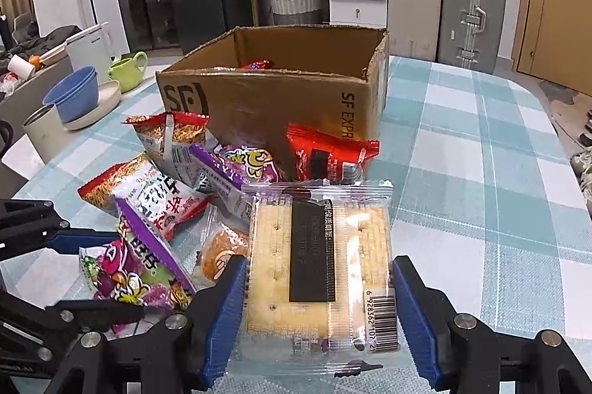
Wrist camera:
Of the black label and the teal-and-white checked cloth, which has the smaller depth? the black label
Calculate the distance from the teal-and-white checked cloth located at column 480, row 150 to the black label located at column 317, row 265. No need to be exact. about 33 centimetres
